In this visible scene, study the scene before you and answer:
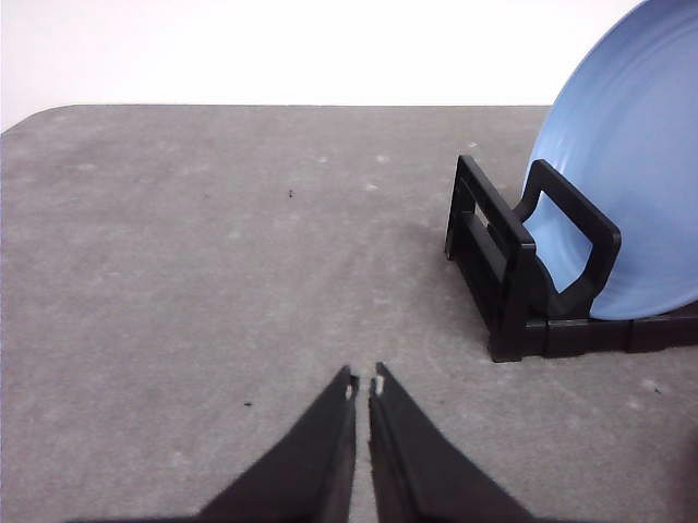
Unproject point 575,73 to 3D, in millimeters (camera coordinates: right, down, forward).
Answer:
(154, -136, 362)

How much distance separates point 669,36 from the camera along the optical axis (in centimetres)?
30.6

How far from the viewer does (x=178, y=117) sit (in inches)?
25.22

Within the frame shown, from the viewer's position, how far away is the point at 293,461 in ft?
0.264

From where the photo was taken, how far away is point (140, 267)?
1.178 ft

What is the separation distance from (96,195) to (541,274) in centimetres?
38.8

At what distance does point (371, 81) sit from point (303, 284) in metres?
0.434

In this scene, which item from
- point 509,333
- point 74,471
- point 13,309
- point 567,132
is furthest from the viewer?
point 567,132

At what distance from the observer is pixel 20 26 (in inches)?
24.82

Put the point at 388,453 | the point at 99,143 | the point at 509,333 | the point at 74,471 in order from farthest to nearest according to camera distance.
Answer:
the point at 99,143 > the point at 509,333 > the point at 74,471 > the point at 388,453

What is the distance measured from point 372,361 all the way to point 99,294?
190 millimetres

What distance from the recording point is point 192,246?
38.3 centimetres

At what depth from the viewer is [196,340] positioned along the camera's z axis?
0.974 ft

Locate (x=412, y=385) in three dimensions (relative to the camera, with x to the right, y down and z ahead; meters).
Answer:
(0.027, 0.068, 0.270)

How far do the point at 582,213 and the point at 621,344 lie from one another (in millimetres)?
81

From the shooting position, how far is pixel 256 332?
0.993ft

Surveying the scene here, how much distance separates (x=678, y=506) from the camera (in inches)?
8.44

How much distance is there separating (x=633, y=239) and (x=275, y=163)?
1.146 ft

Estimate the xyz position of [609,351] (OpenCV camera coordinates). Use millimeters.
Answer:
(145, 54, 294)

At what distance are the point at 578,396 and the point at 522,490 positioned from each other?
7.0 cm

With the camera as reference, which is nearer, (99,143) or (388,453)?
(388,453)

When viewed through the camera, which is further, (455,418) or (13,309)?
(13,309)

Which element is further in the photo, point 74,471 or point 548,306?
point 548,306
